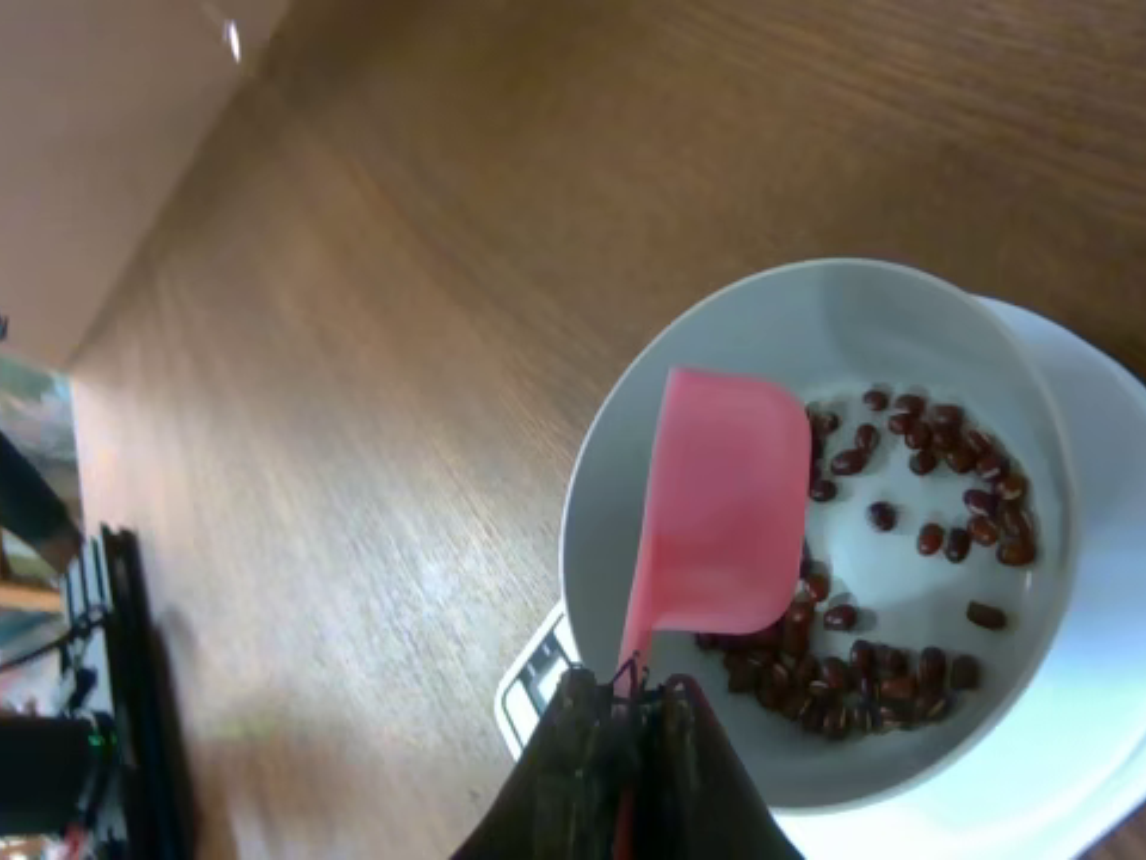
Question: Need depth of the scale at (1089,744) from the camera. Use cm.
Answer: 16.1 cm

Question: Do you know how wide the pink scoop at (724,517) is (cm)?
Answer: 2.4 cm

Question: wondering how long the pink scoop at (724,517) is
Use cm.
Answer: 3.8 cm

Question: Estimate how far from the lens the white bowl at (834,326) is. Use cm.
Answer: 19.7 cm

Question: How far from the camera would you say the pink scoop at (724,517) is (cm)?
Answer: 11.0 cm

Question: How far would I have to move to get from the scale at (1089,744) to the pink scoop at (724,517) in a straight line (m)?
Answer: 0.111 m

